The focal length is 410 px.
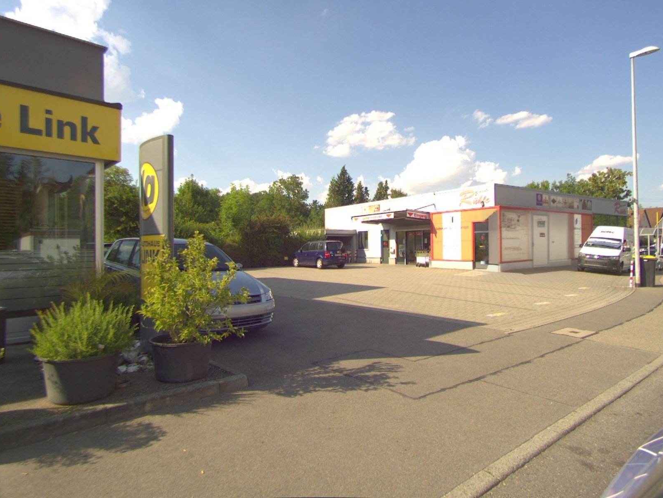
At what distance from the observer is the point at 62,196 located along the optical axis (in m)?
5.88

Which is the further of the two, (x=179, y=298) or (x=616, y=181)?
(x=616, y=181)

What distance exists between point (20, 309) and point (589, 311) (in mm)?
10583

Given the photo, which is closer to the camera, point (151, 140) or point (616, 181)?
point (151, 140)

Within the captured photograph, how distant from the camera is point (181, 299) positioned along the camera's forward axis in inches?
153

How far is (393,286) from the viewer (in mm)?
14086

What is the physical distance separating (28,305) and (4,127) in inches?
91.6

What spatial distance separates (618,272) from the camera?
21079 mm

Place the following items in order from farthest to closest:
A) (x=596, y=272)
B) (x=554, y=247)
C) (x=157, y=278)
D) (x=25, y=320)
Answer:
(x=554, y=247), (x=596, y=272), (x=25, y=320), (x=157, y=278)

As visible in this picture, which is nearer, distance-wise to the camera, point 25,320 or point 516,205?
point 25,320

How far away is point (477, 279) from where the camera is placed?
53.3ft

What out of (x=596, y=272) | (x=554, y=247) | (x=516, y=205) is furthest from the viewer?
(x=554, y=247)

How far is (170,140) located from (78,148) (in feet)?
7.01

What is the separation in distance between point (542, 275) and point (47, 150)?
1855 cm

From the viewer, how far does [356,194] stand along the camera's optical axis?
194 ft

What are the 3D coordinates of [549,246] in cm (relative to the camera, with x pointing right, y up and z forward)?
(1353, 13, 2587)

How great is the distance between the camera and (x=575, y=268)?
22329 mm

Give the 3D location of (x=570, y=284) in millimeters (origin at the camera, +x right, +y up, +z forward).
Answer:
(8315, -1195, 14518)

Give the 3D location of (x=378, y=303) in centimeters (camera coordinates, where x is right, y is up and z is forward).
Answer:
(120, -134, 1046)

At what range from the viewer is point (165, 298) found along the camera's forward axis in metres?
3.87

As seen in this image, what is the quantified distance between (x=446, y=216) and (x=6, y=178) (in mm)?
20408

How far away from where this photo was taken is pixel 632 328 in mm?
7350

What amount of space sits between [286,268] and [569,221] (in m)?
16.9
